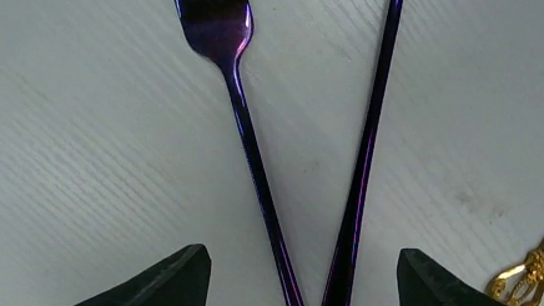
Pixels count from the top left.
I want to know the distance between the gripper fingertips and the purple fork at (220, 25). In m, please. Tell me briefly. 0.081 m from the fingertips.
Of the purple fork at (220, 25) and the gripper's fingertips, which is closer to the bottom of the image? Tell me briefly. The gripper's fingertips are nearer the bottom of the image than the purple fork at (220, 25).
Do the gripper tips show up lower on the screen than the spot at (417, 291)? No.
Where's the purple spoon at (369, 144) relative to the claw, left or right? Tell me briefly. Right, judging by the image.
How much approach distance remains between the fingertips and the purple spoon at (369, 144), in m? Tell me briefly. 0.048 m or so.
